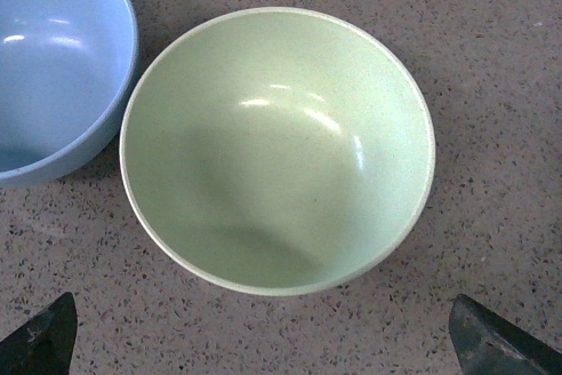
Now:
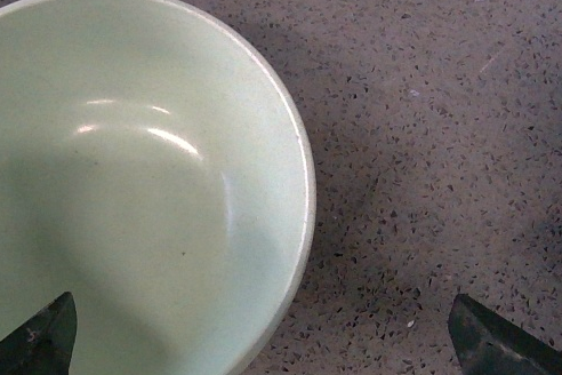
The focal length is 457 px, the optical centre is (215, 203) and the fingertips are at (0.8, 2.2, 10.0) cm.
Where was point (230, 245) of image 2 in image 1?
[353, 196]
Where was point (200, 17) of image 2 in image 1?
[351, 29]
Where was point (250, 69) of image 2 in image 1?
[386, 66]
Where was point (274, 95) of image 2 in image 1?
[404, 85]
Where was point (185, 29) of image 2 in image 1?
[338, 38]
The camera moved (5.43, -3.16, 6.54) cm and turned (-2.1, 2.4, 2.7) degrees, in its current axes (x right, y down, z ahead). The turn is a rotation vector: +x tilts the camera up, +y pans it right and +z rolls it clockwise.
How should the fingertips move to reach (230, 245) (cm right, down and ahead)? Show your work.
Same point in image 1: (353, 196)
Lens distortion: small
Without the rotation = (353, 196) rotated by (2.1, -2.4, -2.7) degrees = (332, 173)
Disparity in x = 332 - 230 = 102 px
Pixels from centre = 332 - 215 = 117 px
Depth = (focal length × move right - pixels from centre × move ahead) / disparity = (457 × 5.43 - 117 × 6.54) / 102 = (2481.51 - 765.18) / 102 = 1716.33 / 102 = 16.8 cm
Right of the camera = (x - centre x) × depth / focal length = (230 - 215) × 16.8 / 457 = 0.6 cm
Down from the camera = (y - centre y) × depth / focal length = (245 - 203) × 16.8 / 457 = 1.5 cm
From the fingertips = (right, down, depth) - fingertips = (0.6, 1.5, 16.8) - (0.8, 2.2, 10.0) = (-0.2, -0.7, 6.8) cm
Between the fingers? no
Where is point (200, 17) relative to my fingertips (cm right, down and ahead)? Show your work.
Same point in image 1: (351, 29)
Lens distortion: small
Without the rotation = (351, 29) rotated by (2.1, -2.4, -2.7) degrees = (324, 6)
Disparity in x = 324 - 200 = 124 px
Pixels from centre = 324 - 215 = 109 px
Depth = (focal length × move right - pixels from centre × move ahead) / disparity = (457 × 5.43 - 109 × 6.54) / 124 = (2481.51 - 712.86) / 124 = 1768.65 / 124 = 14.3 cm
Right of the camera = (x - centre x) × depth / focal length = (200 - 215) × 14.3 / 457 = -0.5 cm
Down from the camera = (y - centre y) × depth / focal length = (17 - 203) × 14.3 / 457 = -5.8 cm
From the fingertips = (right, down, depth) - fingertips = (-0.5, -5.8, 14.3) - (0.8, 2.2, 10.0) = (-1.3, -8.0, 4.3) cm
Between the fingers? no
